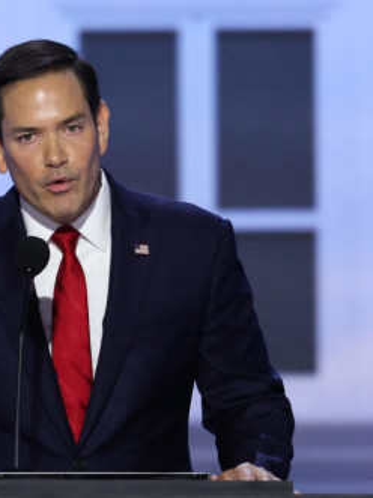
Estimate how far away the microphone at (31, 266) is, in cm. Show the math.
Opposite edges: (21, 240), (18, 469)
Physical size across the line of sight ≈ 28.2 cm
Size in pixels = √((21 − 18)² + (469 − 240)²) = 229 px
Focal length ≈ 7920 px
Depth = focal length × physical size ÷ size in pixels = 7920 × 28.2 ÷ 229 = 975.3 cm
